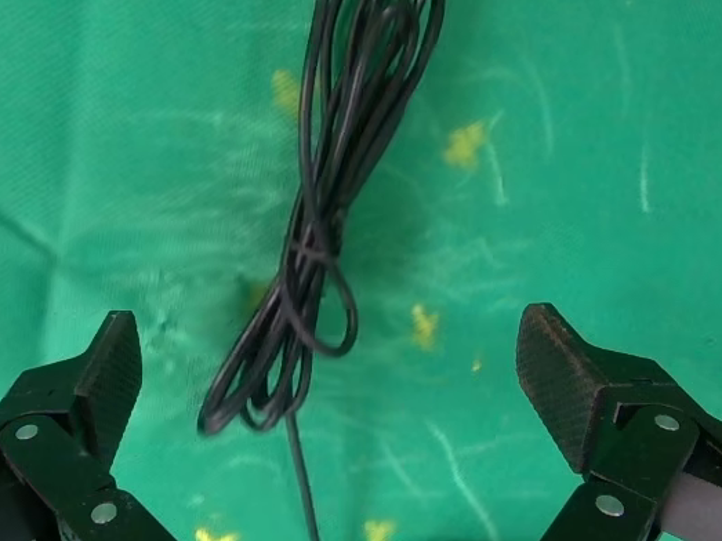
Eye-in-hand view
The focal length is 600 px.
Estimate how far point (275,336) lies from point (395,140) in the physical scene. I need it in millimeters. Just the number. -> 73
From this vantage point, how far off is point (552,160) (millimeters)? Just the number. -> 211
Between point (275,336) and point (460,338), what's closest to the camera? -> point (275,336)
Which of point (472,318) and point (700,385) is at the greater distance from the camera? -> point (700,385)
